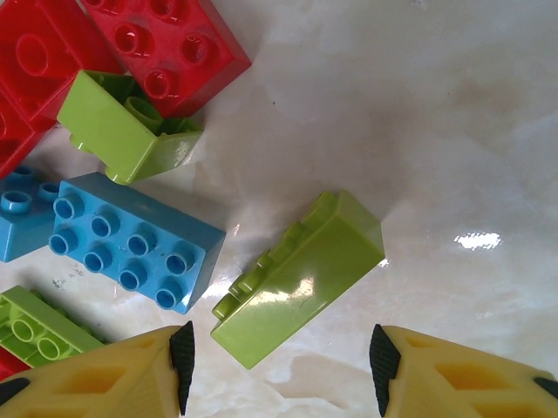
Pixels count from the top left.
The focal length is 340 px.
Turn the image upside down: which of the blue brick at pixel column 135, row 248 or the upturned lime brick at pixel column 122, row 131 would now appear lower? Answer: the upturned lime brick
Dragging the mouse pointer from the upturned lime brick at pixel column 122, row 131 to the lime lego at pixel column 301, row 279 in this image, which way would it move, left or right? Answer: right
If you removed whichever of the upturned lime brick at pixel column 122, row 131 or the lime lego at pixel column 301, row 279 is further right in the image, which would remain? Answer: the upturned lime brick
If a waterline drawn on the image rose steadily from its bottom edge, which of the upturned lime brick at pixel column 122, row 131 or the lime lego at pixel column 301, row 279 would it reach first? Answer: the lime lego
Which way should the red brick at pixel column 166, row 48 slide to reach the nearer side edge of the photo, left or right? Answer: left
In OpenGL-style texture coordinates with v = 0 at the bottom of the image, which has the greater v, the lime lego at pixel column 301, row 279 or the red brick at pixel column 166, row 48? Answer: the red brick
